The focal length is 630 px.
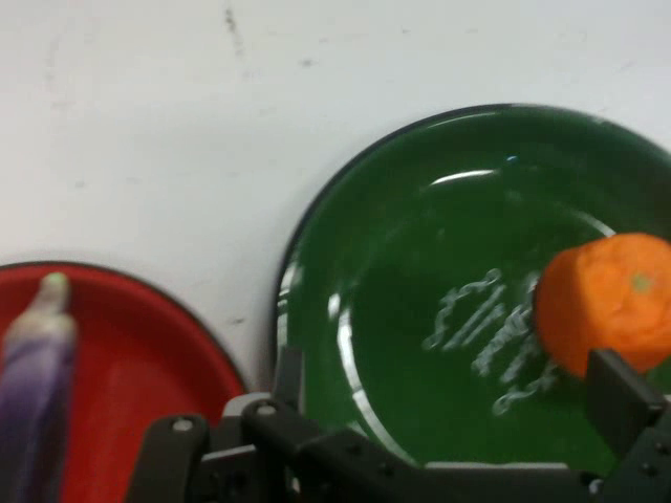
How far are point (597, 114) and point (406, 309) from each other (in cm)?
15.3

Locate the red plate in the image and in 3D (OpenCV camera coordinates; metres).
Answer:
(136, 377), at (-0.098, 0.063, 0.313)

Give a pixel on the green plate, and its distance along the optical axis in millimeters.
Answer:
(420, 313), 314 millimeters

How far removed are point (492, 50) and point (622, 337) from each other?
0.191 meters

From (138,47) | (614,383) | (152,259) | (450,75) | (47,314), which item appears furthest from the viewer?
(138,47)

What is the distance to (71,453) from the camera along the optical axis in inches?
11.99

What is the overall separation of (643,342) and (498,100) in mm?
161

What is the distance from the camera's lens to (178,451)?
0.112 metres

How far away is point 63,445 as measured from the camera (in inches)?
11.72

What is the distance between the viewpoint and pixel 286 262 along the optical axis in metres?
0.300

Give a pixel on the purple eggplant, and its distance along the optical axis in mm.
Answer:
[38,388], 283 mm

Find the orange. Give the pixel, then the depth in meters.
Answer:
[608,305], 0.263 meters

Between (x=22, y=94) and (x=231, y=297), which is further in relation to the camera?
(x=22, y=94)

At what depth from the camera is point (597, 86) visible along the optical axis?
0.356m

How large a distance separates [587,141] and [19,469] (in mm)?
303

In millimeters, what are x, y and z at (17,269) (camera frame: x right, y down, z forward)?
(-153, 9, 307)

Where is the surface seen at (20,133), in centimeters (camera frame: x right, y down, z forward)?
(-18.7, -7.0, 38.0)

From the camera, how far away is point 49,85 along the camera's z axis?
0.391 m

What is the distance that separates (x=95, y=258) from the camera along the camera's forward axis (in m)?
0.345

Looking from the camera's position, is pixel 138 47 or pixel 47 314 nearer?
pixel 47 314

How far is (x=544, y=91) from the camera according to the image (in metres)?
0.358
